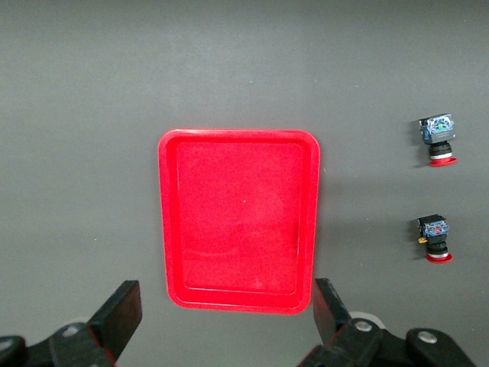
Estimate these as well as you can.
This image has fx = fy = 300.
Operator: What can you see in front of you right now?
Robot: I see an empty red tray on a grey surface, two small dark objects with red round ends to its right, and black gripper parts at the bottom edge.
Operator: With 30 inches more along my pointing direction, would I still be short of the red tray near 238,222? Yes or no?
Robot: No
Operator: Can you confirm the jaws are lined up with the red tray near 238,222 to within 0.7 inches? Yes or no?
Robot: No
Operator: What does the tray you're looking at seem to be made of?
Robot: It seems to be made of plastic.
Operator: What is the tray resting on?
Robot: A plain grey surface.
